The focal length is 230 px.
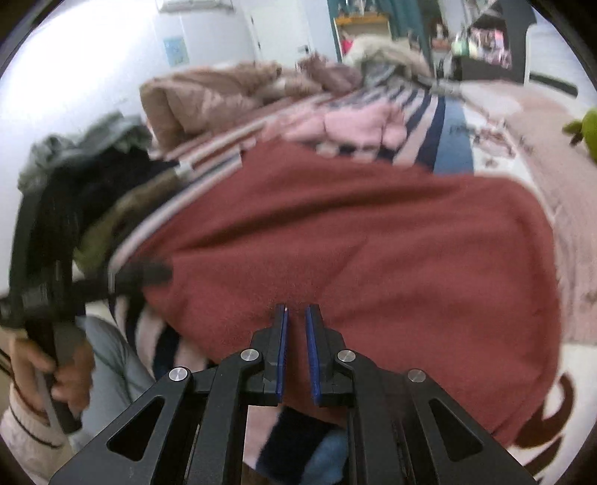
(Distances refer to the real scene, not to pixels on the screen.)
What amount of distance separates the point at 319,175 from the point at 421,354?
7.04 inches

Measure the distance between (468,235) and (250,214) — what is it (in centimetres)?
17.1

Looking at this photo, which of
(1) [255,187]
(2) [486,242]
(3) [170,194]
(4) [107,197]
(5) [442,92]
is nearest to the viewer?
(2) [486,242]

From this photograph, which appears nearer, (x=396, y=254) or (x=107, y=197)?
(x=396, y=254)

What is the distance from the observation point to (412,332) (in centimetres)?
10.2

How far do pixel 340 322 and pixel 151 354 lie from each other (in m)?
0.16

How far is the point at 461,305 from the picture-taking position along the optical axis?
0.326 ft

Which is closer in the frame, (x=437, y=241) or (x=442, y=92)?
(x=437, y=241)

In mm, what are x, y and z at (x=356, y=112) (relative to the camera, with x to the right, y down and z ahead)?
(119, -264, 360)

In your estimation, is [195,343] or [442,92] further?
[442,92]

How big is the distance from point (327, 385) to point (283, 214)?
0.454 feet

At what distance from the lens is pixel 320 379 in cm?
6.8

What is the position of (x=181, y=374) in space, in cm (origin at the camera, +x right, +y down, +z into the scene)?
(-3.8, 4.1, 6.3)

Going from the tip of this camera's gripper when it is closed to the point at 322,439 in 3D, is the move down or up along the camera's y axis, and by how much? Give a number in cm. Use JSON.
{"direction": "down", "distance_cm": 6.5}

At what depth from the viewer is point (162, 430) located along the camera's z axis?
0.04m

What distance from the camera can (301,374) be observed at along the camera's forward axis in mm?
105

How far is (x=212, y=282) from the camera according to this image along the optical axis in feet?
0.50

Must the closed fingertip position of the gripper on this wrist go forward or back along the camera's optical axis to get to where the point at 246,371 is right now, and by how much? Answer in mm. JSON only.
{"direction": "back", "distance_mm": 60}

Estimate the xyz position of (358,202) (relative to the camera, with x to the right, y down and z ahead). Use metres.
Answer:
(0.053, -0.041, 0.180)

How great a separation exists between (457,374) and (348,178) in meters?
0.18

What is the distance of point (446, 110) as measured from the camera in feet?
1.72

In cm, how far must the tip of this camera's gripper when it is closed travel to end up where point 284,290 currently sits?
1.7

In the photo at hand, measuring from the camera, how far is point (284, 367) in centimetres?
7.5

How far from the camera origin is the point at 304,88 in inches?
33.96

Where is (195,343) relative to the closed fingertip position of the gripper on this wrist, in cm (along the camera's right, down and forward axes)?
(-6.8, 2.5, 0.8)

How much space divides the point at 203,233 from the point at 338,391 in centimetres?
16.7

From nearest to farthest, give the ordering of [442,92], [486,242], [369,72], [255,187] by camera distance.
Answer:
[486,242], [255,187], [442,92], [369,72]
